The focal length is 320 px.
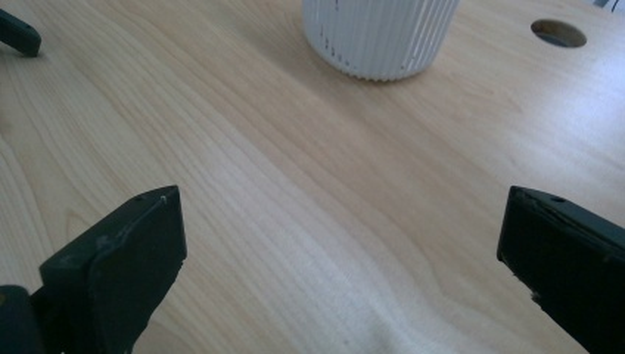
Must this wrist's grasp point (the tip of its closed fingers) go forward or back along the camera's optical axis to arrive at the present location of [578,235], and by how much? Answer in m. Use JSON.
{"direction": "back", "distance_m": 0.046}

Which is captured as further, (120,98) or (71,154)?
(120,98)

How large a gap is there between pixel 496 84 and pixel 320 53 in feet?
0.475

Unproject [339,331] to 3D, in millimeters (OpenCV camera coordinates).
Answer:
(13, 74, 153)

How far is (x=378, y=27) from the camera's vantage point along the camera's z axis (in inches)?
8.62

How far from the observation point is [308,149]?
21.4 centimetres

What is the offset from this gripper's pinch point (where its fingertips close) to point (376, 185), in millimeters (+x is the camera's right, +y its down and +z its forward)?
(32, -1, 88)

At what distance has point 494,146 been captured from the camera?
22.1 cm

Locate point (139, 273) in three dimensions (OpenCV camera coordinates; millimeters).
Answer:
(-36, 20, 66)

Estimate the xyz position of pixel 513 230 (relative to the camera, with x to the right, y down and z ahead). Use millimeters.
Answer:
(52, 14, 83)

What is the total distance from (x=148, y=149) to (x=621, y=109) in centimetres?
35.1

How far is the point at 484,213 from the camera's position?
0.629ft

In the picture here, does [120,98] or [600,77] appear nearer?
[120,98]

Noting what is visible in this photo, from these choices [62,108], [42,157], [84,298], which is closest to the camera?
[84,298]

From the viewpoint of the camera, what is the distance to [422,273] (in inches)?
6.69

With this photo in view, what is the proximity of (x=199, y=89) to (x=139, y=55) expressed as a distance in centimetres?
7.1

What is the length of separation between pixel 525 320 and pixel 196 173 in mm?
198

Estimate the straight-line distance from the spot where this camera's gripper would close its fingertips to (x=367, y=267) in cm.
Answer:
7.5

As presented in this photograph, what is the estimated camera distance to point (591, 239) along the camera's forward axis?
0.064m

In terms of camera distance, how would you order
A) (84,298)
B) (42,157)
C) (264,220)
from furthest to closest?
(42,157) > (264,220) > (84,298)

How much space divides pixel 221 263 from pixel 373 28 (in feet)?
0.592

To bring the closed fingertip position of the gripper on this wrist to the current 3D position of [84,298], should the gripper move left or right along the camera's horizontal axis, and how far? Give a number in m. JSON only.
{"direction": "left", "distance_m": 0.047}

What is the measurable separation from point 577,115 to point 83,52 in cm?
39.9

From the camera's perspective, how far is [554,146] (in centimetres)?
22.3

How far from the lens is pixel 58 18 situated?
29.5 centimetres

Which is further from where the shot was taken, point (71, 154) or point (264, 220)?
point (71, 154)

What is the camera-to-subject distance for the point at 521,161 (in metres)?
0.215
